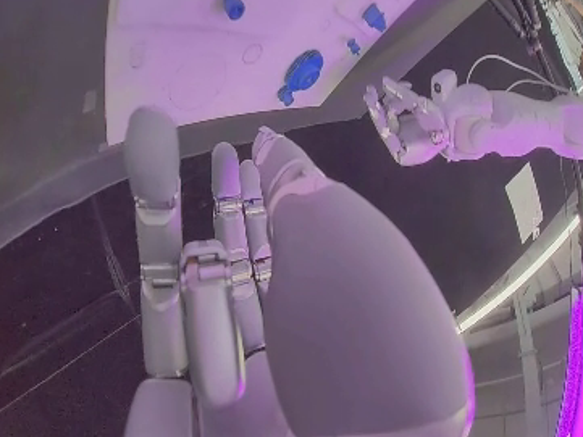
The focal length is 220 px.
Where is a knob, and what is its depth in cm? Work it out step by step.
Location: (302, 73)
Opposite edges: (278, 97), (321, 55)
Span in pixels = √((321 - 278)² + (97 - 55)²) = 60 px
True span ≈ 7.8 cm
Distance from the camera = focal length × true span / span in pixels = 220 × 7.8 / 60 = 28.6 cm
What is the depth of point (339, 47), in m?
0.295
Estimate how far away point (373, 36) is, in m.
0.320
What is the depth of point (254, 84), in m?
0.255
